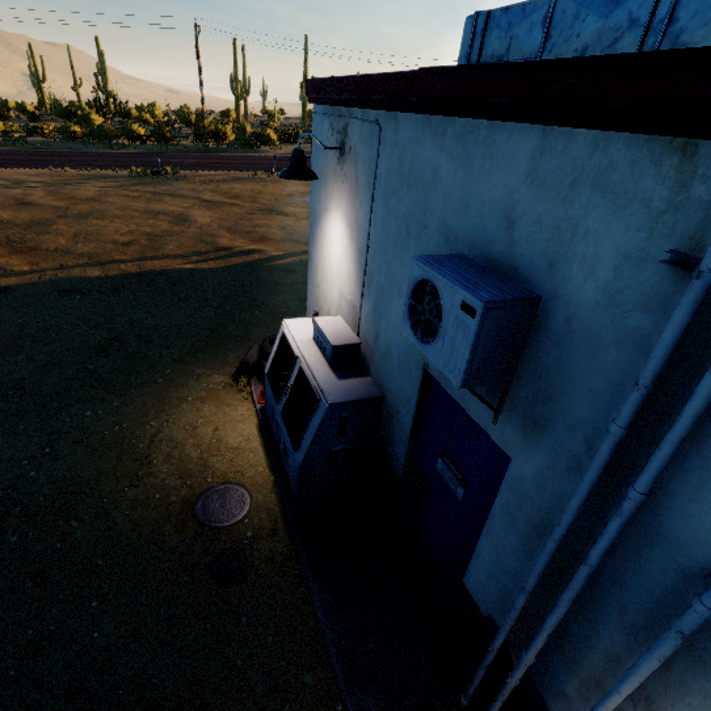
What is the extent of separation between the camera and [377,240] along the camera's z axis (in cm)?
424

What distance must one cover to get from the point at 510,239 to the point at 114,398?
6.59 meters

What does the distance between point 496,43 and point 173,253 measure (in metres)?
11.6

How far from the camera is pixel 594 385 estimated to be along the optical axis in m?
2.12

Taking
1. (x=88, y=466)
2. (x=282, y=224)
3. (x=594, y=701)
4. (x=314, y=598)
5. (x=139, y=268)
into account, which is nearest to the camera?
(x=594, y=701)

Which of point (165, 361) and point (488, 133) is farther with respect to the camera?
point (165, 361)

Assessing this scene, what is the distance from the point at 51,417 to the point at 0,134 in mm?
44416

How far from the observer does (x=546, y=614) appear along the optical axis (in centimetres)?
254

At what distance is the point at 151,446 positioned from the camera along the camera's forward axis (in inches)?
226

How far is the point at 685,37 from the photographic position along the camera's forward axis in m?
2.58

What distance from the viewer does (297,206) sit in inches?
780

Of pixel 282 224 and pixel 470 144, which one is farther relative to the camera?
pixel 282 224

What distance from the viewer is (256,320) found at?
946cm

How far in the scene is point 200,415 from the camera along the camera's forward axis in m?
6.32

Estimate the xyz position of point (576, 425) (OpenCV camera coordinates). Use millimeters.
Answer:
(1149, 373, 2234)

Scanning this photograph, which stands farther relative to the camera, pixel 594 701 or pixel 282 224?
pixel 282 224

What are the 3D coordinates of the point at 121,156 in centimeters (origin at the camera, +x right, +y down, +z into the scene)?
(-1585, -1333, 2843)

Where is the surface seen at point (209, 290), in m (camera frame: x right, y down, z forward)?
(-3.81, -1.66, 10.83)

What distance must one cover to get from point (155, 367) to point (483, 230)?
261 inches

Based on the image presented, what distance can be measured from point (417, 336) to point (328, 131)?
352 cm

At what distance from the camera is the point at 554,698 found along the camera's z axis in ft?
8.33

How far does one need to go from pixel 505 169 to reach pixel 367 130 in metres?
2.10

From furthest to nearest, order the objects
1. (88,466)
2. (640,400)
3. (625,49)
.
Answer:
(88,466) → (625,49) → (640,400)
